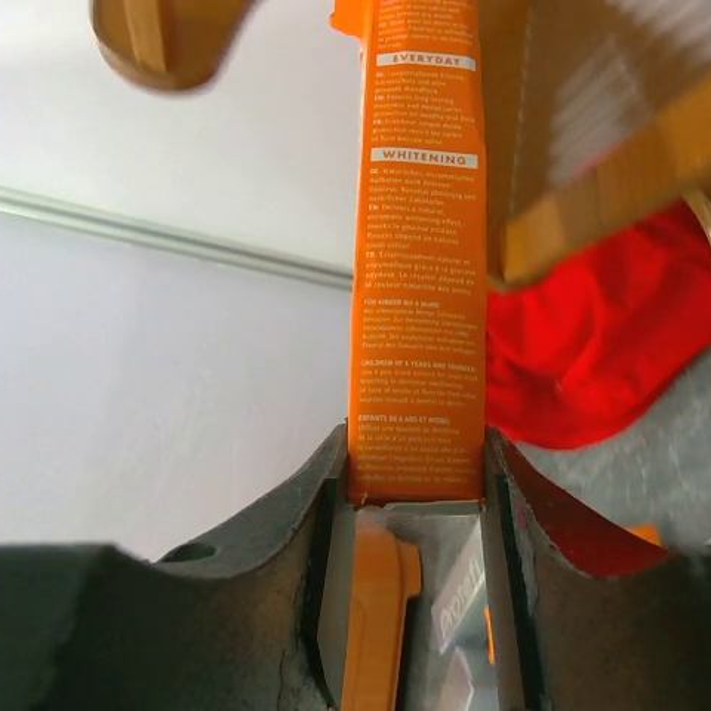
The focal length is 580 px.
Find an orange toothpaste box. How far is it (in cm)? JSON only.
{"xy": [419, 292], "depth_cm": 13.3}
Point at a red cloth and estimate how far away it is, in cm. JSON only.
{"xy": [587, 344], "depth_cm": 37.4}
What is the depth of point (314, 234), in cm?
79.4
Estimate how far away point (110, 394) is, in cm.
79.4
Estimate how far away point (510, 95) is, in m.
0.235
